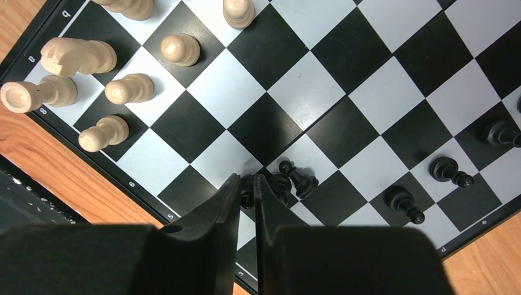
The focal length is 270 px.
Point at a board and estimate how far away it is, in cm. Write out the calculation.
Location: (357, 87)
Opposite edges: (46, 128), (482, 128)
Span in the image = 482 − 46 = 436 px
Physical span ≈ 25.5 cm
Distance = focal length × physical span / span in the image = 270 × 25.5 / 436 = 15.8 cm
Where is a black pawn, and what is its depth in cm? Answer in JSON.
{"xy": [443, 169], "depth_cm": 15.4}
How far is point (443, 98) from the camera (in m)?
0.149
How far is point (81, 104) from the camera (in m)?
0.147
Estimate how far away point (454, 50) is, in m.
0.141
